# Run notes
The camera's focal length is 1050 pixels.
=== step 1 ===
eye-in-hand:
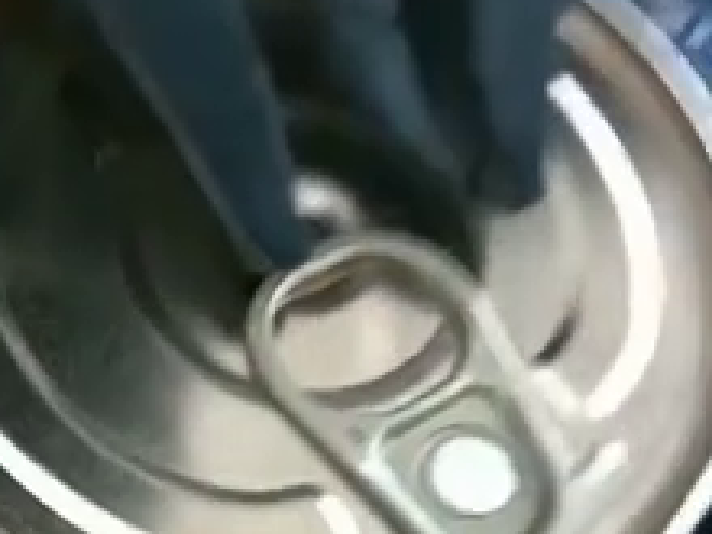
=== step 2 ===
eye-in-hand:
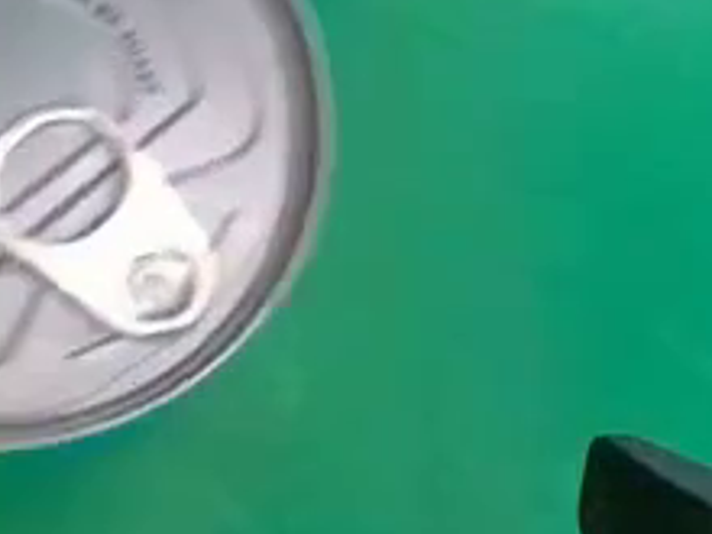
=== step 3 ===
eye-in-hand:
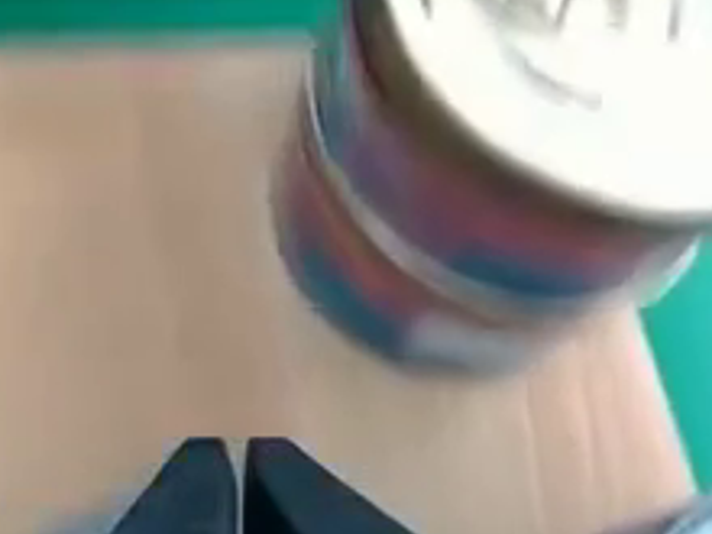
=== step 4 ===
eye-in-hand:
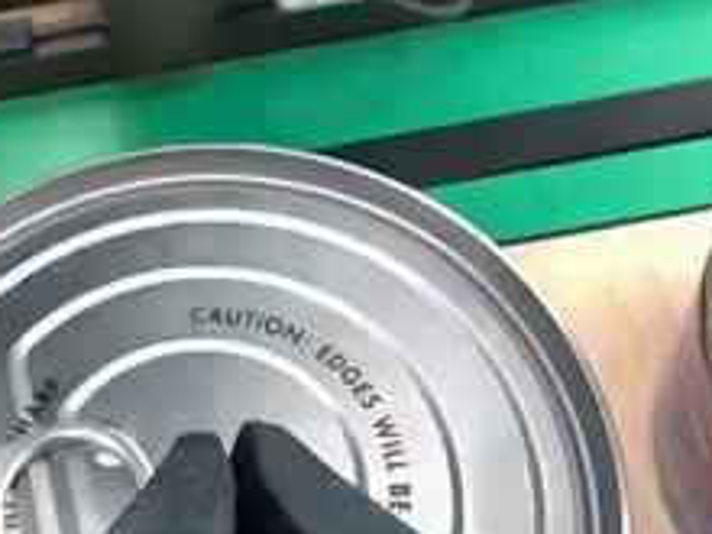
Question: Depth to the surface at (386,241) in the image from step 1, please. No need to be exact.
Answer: around 4 inches

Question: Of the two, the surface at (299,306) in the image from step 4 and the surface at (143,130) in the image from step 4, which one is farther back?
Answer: the surface at (143,130) in the image from step 4

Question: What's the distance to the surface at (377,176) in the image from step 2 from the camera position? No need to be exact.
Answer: around 7 inches

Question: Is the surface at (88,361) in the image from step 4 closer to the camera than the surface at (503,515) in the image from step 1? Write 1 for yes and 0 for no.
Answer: 0

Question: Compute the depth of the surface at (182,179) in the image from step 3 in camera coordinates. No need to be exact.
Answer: around 10 inches

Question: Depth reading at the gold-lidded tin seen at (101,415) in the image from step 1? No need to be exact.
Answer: around 4 inches

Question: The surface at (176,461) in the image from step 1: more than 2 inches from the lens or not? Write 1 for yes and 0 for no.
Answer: 1

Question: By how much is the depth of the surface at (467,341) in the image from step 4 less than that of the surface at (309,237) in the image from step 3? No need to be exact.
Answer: 4 inches

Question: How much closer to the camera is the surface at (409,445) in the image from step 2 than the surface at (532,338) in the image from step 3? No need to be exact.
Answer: 2 inches

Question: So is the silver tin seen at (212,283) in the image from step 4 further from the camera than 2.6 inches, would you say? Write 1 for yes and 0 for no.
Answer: 1

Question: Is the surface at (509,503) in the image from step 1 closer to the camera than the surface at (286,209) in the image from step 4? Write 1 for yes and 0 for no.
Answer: 1

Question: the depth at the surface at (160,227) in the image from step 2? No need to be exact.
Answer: around 5 inches

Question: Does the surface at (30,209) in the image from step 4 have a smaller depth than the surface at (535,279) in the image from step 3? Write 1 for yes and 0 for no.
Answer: 1

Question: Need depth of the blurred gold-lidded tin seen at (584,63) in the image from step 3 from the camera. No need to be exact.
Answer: around 7 inches

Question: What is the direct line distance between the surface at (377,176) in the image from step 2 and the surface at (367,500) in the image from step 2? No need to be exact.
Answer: around 2 inches

